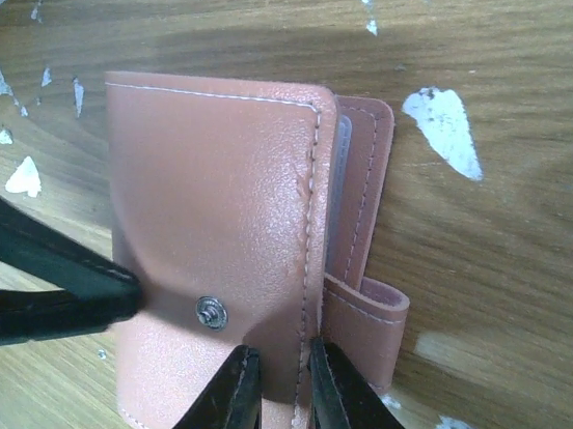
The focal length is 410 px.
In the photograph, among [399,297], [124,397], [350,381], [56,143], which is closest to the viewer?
[350,381]

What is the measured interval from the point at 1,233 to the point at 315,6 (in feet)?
0.30

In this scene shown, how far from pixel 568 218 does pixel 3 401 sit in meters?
0.29

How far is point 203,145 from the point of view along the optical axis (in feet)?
0.28

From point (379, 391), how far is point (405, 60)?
7.4 cm

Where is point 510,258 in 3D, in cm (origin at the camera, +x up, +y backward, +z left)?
(-0.9, -8.1, -4.5)

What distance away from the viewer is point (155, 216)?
9.9 cm

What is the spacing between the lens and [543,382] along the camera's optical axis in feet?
0.26

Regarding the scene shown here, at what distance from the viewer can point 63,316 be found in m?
0.11

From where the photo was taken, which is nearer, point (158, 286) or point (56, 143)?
point (158, 286)

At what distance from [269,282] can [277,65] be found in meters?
0.06

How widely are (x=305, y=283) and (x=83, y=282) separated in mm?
59

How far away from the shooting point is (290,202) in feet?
0.26

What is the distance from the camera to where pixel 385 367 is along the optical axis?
0.09m

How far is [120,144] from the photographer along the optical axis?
0.10m

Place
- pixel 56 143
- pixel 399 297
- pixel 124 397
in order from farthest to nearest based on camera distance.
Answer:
pixel 56 143
pixel 124 397
pixel 399 297

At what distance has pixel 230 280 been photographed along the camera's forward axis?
91 millimetres

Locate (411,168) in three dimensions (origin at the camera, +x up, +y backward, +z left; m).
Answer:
(0.010, -0.090, -0.028)

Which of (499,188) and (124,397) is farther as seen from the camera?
(124,397)

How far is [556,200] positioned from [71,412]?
8.44 inches

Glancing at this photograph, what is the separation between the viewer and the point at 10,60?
182 mm

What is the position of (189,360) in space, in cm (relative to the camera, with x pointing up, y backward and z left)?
(-3.8, -10.5, 2.6)

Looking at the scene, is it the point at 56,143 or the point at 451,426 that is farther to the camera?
the point at 56,143
